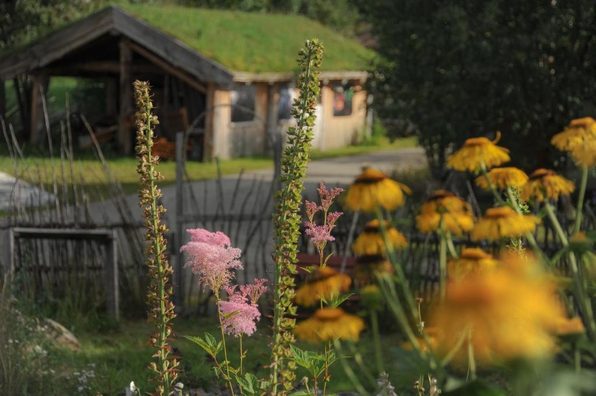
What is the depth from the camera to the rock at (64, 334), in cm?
596.5
